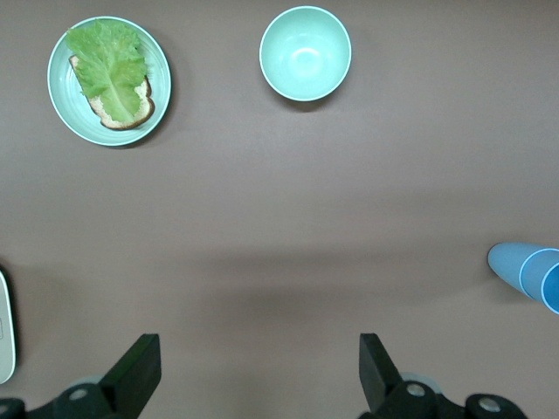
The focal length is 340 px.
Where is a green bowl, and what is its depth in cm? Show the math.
Location: (306, 45)
Edge pixels: (259, 53), (350, 53)
Apparent span = 350 - 259 = 91 px
Physical span ≈ 13.6 cm
Distance from the camera = focal length * physical span / apparent span = 340 * 13.6 / 91 = 50.8 cm
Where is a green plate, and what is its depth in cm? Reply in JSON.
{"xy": [71, 104], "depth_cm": 55.1}
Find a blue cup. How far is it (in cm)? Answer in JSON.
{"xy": [527, 265], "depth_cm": 46.9}
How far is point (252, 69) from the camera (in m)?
0.55
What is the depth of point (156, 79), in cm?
54.7
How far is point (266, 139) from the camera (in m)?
0.56
